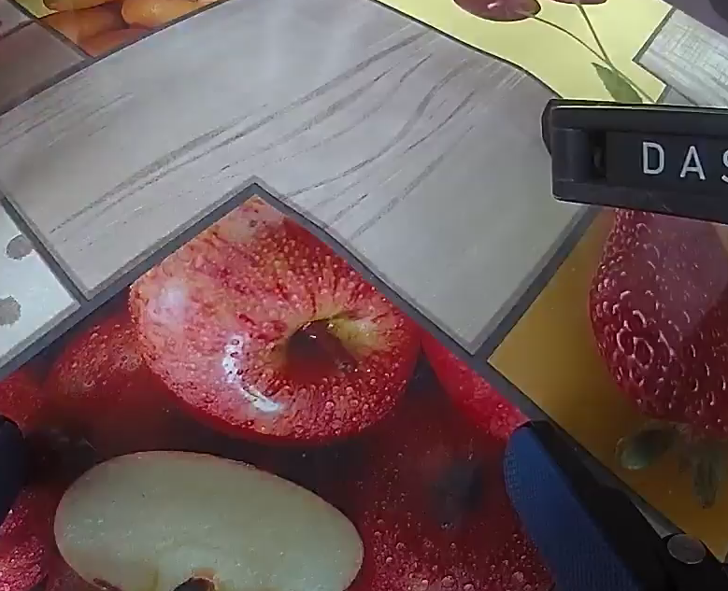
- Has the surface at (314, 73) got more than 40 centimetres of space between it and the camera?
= Nope
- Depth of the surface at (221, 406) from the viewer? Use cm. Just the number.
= 11.3
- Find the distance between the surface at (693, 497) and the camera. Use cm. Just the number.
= 11.7
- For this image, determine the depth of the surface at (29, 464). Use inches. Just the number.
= 3.9
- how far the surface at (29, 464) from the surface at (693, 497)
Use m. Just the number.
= 0.149
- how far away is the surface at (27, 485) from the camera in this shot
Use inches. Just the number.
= 3.8
